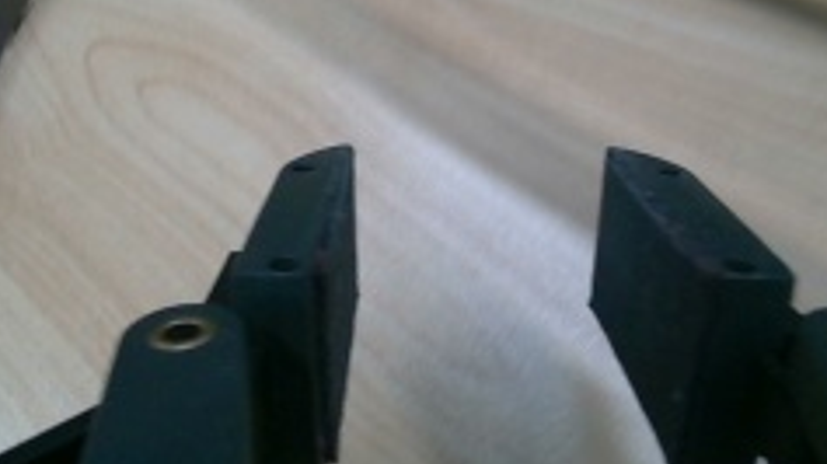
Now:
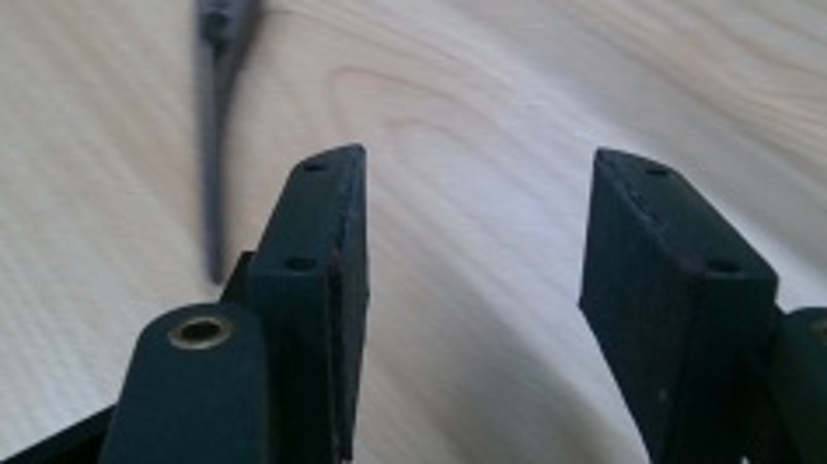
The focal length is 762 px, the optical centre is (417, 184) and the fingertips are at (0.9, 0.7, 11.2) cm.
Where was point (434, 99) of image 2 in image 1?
[184, 62]
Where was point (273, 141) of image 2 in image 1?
[30, 107]
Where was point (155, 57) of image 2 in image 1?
out of view
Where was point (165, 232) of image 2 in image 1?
out of view
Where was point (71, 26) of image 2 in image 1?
out of view
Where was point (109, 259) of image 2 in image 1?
out of view
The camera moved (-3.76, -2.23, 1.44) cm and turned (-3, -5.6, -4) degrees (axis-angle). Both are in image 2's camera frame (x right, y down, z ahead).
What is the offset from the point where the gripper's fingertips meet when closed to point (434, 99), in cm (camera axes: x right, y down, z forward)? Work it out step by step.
Same point in image 1: (184, 62)
Lens distortion: small
With the camera's turn undone = (184, 62) rotated by (3, 5.6, 4) degrees = (272, 11)
Shift in x = 272 − 434 = -162 px
Pixels from centre = 272 − 417 = -145 px
Depth = (focal length × move right − pixels from centre × move ahead) / shift = (762 × (-3.76) − (-145) × 1.44) / (-162) = (-2865.12 − (-208.8)) / (-162) = -2656.32 / (-162) = 16.4 cm
Right of the camera = (x − centre x) × depth / focal length = (434 − 417) × 16.4 / 762 = 0.4 cm
Down from the camera = (y − centre y) × depth / focal length = (99 − 184) × 16.4 / 762 = -1.8 cm
Offset = (right, down, depth) − fingertips = (0.4, -1.8, 16.4) − (0.9, 0.7, 11.2) = (-0.5, -2.5, 5.2) cm
Is that point where the fingertips would close? no
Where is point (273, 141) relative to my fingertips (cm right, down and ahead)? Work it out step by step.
Same point in image 1: (30, 107)
Lens distortion: small
With the camera's turn undone = (30, 107) rotated by (3, 5.6, 4) degrees = (124, 47)
Shift in x = 124 − 273 = -149 px
Pixels from centre = 124 − 417 = -293 px
Depth = (focal length × move right − pixels from centre × move ahead) / shift = (762 × (-3.76) − (-293) × 1.44) / (-149) = (-2865.12 − (-421.92)) / (-149) = -2443.2 / (-149) = 16.4 cm
Right of the camera = (x − centre x) × depth / focal length = (273 − 417) × 16.4 / 762 = -3.1 cm
Down from the camera = (y − centre y) × depth / focal length = (141 − 184) × 16.4 / 762 = -0.9 cm
Offset = (right, down, depth) − fingertips = (-3.1, -0.9, 16.4) − (0.9, 0.7, 11.2) = (-4.0, -1.6, 5.2) cm
Is that point where the fingertips would close? no
